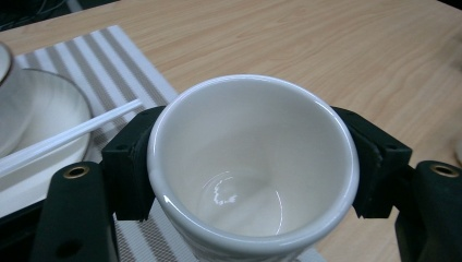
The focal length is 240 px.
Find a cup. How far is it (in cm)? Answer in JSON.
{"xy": [254, 167], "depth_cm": 12.3}
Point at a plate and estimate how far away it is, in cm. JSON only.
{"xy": [61, 111], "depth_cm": 22.1}
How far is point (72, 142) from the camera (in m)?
0.201
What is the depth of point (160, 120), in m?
0.085
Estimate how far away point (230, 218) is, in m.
0.108
